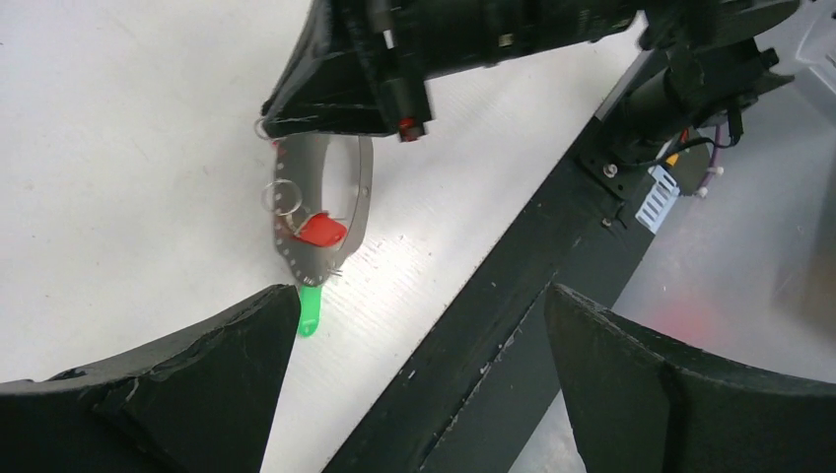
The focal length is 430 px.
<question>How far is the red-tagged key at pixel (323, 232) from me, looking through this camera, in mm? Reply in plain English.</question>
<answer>It's roughly 287 millimeters from the lens.</answer>
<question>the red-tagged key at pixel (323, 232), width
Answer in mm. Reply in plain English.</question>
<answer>Roughly 25 millimeters.</answer>
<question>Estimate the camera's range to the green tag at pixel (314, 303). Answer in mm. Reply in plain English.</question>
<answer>I'd say 336 millimeters.</answer>
